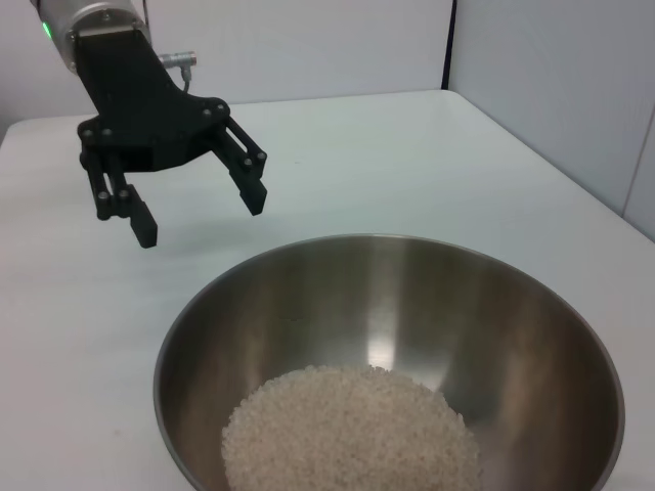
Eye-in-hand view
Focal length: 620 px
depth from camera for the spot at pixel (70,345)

433mm

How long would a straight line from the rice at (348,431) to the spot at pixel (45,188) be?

423mm

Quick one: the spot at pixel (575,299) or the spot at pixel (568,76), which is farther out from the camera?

the spot at pixel (568,76)

